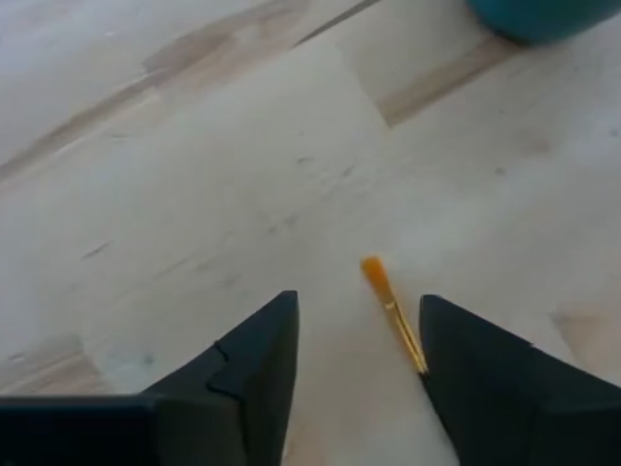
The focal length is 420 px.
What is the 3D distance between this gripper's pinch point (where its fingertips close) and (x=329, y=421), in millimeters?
54

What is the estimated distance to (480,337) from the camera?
0.078m

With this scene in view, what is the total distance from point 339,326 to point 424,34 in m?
0.112

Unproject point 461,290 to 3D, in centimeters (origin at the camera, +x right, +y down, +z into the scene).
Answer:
(5.3, 2.0, 14.7)

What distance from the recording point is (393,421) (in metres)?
0.141

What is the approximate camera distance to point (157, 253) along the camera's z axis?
0.467ft

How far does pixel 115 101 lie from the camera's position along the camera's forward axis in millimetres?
147

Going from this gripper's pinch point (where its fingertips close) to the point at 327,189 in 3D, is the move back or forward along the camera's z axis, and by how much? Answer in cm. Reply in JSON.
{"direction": "forward", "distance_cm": 3.9}

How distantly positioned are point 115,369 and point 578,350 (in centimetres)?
16.1

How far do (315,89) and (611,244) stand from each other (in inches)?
4.85

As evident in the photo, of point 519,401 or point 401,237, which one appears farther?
point 401,237

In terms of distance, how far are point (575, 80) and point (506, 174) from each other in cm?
4.7

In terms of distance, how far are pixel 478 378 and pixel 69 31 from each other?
16.7 cm

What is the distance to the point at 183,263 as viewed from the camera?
0.142m

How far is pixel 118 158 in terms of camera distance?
0.475 feet

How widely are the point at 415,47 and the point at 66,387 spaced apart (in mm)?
169

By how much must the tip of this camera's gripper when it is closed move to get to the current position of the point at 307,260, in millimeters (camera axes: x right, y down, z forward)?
(-14, -11, 36)

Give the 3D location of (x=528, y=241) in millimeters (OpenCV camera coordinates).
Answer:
(79, 3, 150)

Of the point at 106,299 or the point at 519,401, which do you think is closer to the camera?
the point at 519,401

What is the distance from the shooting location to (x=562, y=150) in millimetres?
154

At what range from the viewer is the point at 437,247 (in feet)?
0.484

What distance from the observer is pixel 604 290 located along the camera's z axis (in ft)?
0.490

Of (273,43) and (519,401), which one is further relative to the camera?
(273,43)

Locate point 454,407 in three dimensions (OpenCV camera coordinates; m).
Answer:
(0.029, 0.035, 0.083)

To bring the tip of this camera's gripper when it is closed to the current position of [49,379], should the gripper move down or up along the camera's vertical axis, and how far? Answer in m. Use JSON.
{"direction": "down", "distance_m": 0.028}
